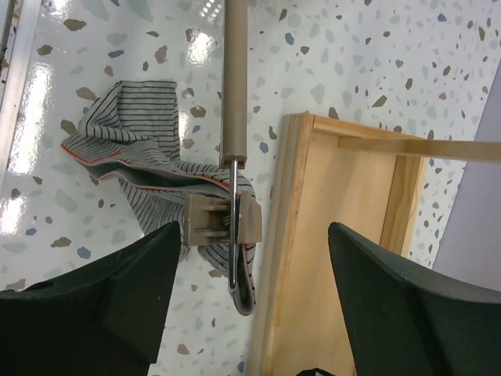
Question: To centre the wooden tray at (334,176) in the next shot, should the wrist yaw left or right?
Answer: right

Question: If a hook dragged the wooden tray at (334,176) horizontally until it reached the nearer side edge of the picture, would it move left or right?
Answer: right

